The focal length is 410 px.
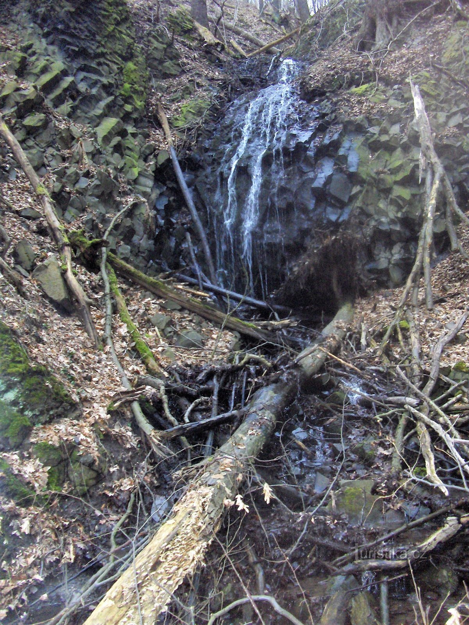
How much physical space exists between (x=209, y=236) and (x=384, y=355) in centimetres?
574

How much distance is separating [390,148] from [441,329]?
4968mm

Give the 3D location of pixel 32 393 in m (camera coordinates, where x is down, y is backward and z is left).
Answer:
(0.91, -4.56, 2.27)

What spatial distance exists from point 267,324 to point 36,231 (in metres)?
4.28

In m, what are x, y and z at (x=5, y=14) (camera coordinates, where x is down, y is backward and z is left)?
(-6.62, -9.02, 5.08)

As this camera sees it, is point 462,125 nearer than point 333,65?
Yes

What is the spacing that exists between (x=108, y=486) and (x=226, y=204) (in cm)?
769

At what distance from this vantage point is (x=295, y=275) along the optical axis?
931 centimetres

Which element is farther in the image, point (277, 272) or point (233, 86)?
point (233, 86)

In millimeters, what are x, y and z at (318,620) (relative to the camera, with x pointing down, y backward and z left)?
(2699, -3551, -733)

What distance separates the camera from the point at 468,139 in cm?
845

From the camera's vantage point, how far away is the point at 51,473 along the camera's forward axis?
169 inches

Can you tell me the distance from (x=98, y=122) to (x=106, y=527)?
8.35 m

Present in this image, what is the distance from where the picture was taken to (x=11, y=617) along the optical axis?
11.5 ft

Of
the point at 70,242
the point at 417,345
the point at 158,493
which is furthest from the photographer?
the point at 70,242

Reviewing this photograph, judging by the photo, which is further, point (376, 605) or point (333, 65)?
point (333, 65)

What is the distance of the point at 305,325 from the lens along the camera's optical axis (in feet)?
29.9

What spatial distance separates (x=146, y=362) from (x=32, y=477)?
7.93 ft

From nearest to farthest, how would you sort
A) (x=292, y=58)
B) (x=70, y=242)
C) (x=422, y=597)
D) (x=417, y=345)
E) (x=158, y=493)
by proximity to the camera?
(x=422, y=597), (x=158, y=493), (x=417, y=345), (x=70, y=242), (x=292, y=58)

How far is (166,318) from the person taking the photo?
748 cm

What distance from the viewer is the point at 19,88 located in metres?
7.87

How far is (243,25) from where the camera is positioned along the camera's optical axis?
1844cm

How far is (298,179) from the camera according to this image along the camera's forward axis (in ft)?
31.9
